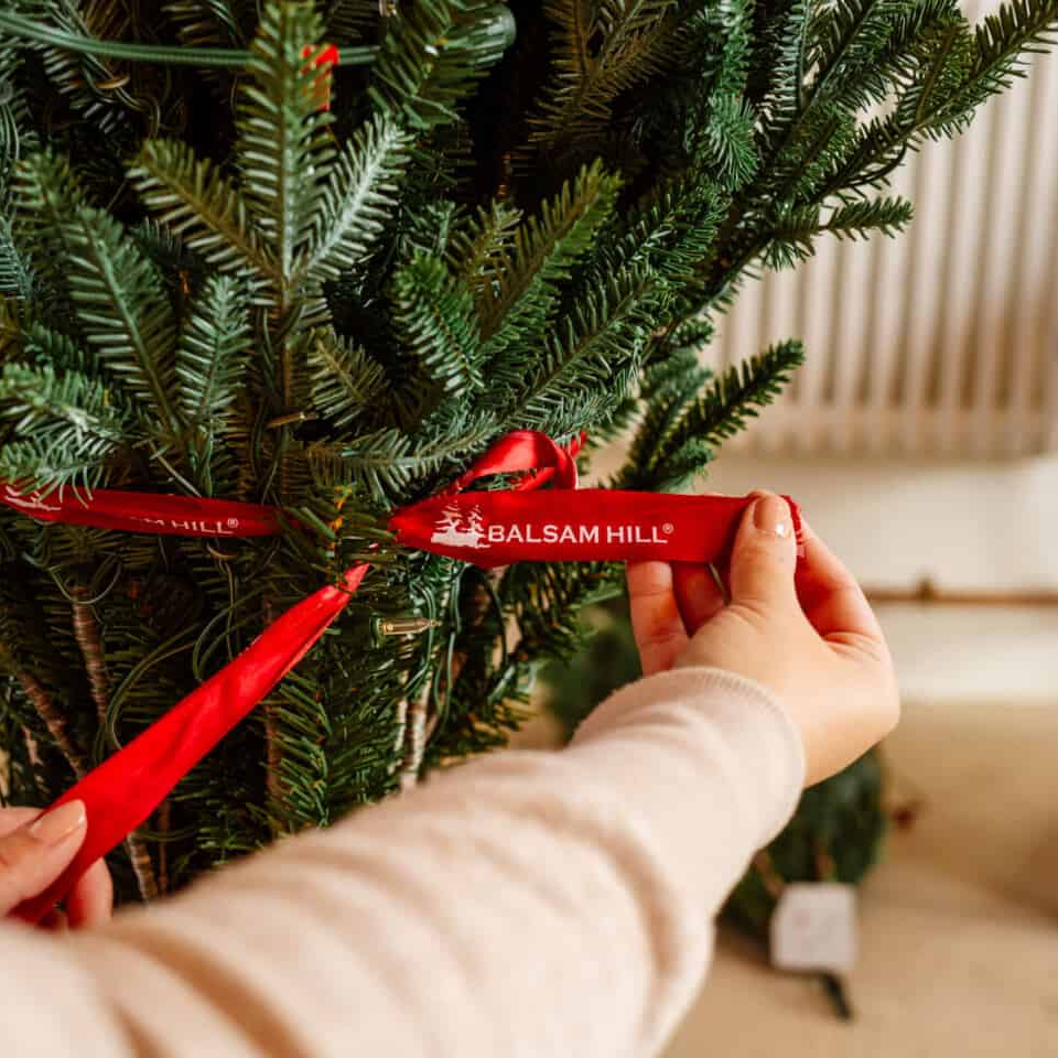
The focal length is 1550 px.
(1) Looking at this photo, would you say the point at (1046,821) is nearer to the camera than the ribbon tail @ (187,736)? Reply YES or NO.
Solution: NO.
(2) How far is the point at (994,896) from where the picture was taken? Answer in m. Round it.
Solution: 1.91 m.
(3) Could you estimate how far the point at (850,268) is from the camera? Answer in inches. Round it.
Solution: 85 in.
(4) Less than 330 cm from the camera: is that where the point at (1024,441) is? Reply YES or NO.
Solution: YES.
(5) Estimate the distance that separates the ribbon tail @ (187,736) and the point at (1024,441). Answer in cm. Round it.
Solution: 189 cm.
